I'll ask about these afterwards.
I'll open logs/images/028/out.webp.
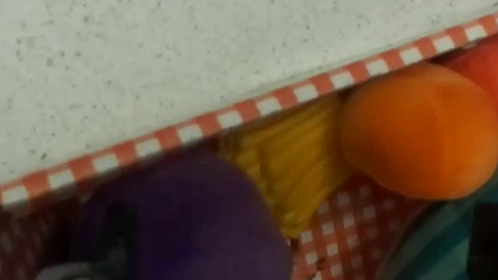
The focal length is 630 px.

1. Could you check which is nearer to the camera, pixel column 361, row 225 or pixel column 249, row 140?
pixel column 249, row 140
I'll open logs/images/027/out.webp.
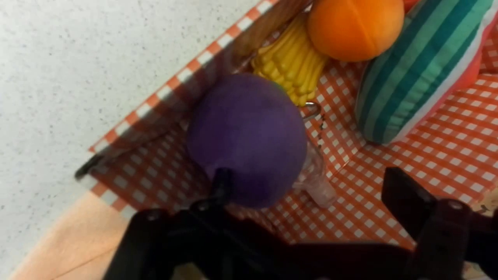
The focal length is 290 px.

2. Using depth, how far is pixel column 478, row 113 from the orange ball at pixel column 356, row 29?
approximately 13 cm
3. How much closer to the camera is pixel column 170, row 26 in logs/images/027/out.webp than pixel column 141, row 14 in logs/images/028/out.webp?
4 cm
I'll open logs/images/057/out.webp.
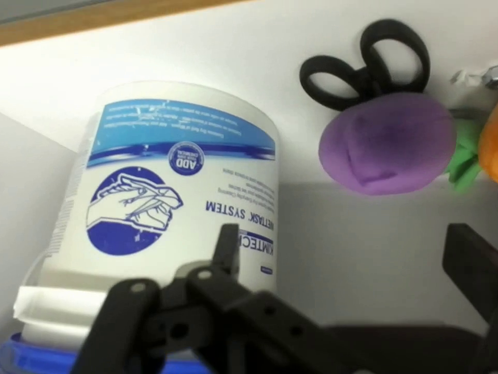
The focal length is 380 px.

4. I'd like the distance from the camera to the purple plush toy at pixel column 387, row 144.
approximately 21 cm
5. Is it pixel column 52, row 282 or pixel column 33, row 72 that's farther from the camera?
pixel column 33, row 72
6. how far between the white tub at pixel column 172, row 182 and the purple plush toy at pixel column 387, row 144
approximately 13 cm
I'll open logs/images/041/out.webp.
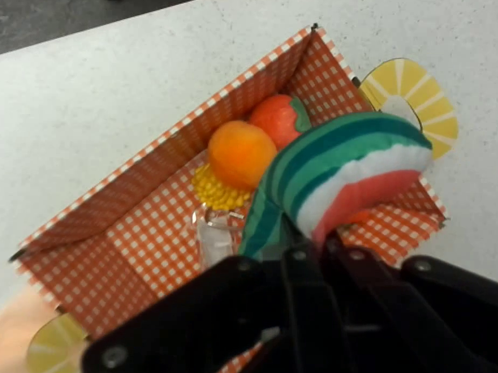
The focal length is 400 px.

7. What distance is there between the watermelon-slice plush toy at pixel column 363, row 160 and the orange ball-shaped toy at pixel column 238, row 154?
approximately 17 cm
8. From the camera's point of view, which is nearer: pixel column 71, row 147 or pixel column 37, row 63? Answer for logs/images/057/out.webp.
pixel column 37, row 63
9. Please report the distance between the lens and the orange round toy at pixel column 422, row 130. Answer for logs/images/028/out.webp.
approximately 22 cm
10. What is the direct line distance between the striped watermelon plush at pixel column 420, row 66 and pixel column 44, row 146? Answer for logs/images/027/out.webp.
approximately 25 cm
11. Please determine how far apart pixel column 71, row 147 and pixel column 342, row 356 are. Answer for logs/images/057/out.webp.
approximately 42 cm
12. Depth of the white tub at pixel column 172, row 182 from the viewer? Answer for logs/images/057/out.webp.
approximately 25 cm
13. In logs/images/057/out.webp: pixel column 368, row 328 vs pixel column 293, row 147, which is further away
pixel column 293, row 147
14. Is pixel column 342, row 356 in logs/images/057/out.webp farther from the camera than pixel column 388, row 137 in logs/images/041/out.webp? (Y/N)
N
